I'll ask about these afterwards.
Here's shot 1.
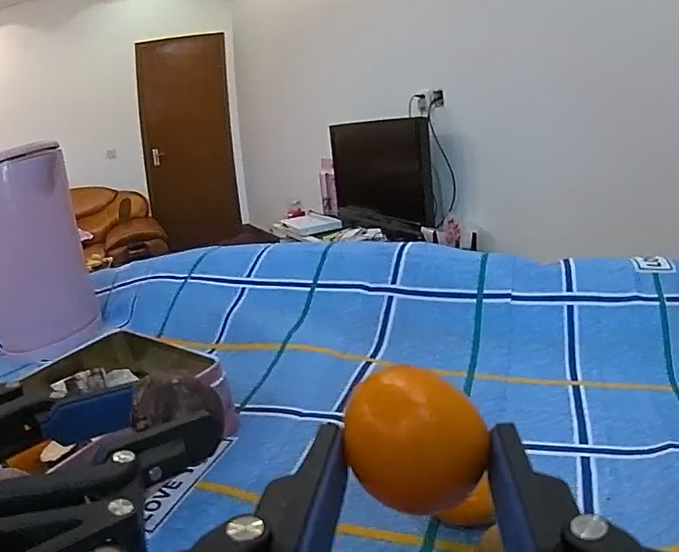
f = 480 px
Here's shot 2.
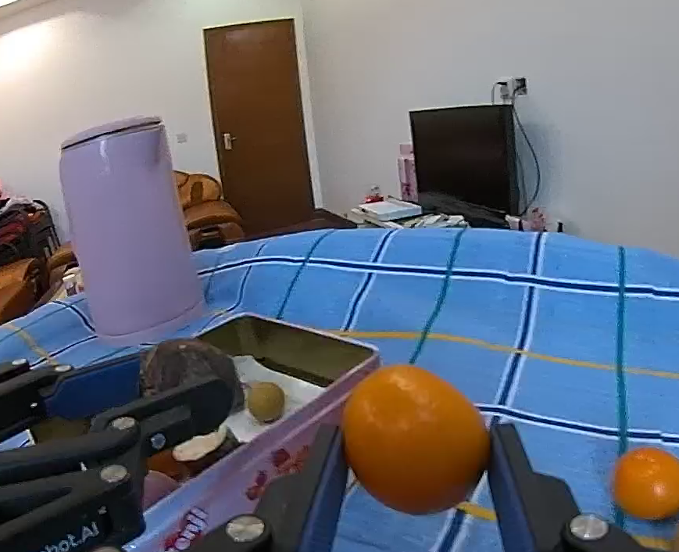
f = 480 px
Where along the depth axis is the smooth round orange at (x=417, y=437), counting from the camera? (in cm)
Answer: 10.0 cm
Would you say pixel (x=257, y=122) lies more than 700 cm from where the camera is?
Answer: no
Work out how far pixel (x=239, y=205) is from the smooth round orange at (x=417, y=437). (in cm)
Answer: 455.3 cm
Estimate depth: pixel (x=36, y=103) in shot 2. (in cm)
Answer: 362.6 cm
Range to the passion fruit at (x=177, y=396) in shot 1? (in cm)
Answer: 17.8 cm
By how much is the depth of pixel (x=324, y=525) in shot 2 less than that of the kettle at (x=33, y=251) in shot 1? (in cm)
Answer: 35.6 cm
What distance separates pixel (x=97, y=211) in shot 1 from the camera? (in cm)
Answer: 362.8 cm
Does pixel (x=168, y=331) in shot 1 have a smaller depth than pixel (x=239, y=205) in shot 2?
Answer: yes
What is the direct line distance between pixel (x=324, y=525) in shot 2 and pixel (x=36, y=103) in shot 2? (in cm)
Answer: 486.0 cm
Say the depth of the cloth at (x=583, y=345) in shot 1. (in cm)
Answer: 32.5 cm
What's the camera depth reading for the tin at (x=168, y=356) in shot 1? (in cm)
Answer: 34.4 cm
